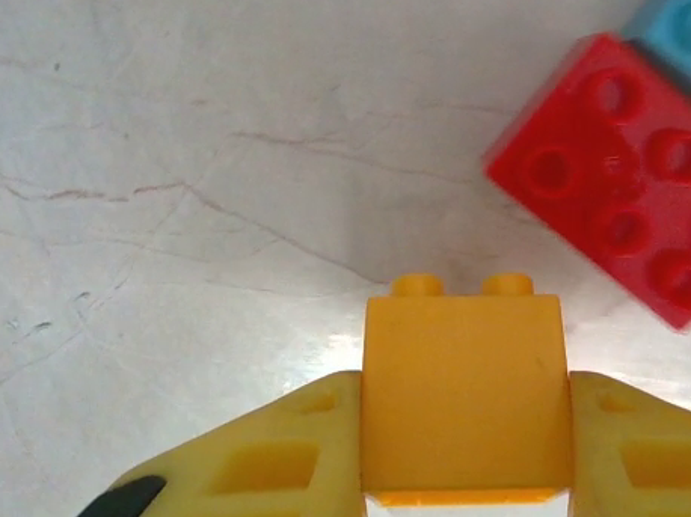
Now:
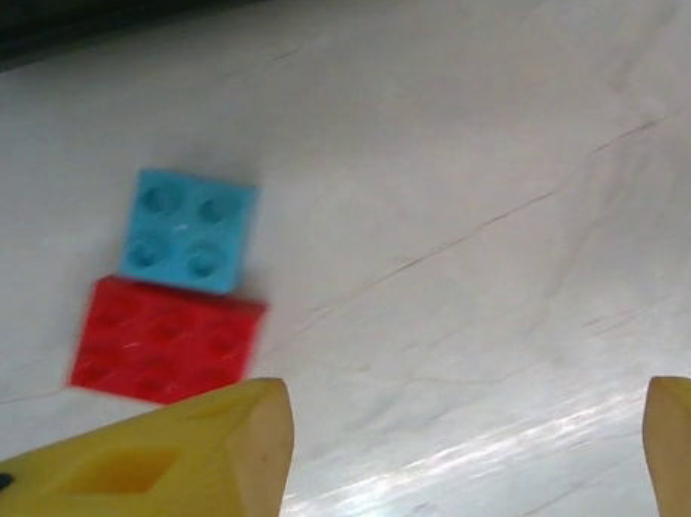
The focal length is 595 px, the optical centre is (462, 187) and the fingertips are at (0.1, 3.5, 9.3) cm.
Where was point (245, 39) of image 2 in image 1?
out of view
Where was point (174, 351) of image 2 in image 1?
[658, 202]
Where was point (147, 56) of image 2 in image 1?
out of view
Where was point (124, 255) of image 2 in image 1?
[661, 10]
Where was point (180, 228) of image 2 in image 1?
out of view
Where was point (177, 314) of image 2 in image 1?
out of view
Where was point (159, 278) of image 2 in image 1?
out of view
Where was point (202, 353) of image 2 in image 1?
out of view
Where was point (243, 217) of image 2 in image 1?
out of view
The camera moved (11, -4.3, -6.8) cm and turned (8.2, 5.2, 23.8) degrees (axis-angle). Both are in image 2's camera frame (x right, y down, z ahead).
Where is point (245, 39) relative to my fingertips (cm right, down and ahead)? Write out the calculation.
Same point in image 1: out of view, so can't triangulate
Estimated depth ≈ 19.1 cm
Right of the camera = (x - centre x) * depth / focal length = (245 - 462) * 19.1 / 595 = -7.0 cm
Down from the camera = (y - centre y) * depth / focal length = (39 - 187) * 19.1 / 595 = -4.8 cm
From the fingertips = (right, down, depth) - fingertips = (-7.0, -4.8, 19.1) - (0.1, 3.5, 9.3) = (-7.1, -8.3, 9.8) cm
Would the fingertips close on that exact spot? no
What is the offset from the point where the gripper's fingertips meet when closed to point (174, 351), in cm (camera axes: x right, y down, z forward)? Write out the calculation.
Same point in image 1: (658, 202)
Lens distortion: small
Corrected for the turn = (658, 202) rotated by (-8.2, -5.2, -23.8) degrees = (609, 216)
Parallax in x = 609 - 174 = 435 px
Pixels from centre = 609 - 462 = 147 px
Depth = (focal length * move right - pixels from centre * move ahead) / parallax = (595 * 11 - 147 * (-6.8)) / 435 = (6545 - (-999.6)) / 435 = 7544.6 / 435 = 17.3 cm
Right of the camera = (x - centre x) * depth / focal length = (174 - 462) * 17.3 / 595 = -8.4 cm
Down from the camera = (y - centre y) * depth / focal length = (351 - 187) * 17.3 / 595 = 4.8 cm
From the fingertips = (right, down, depth) - fingertips = (-8.4, 4.8, 17.3) - (0.1, 3.5, 9.3) = (-8.5, 1.3, 8.0) cm
Would the fingertips close on that exact spot? no
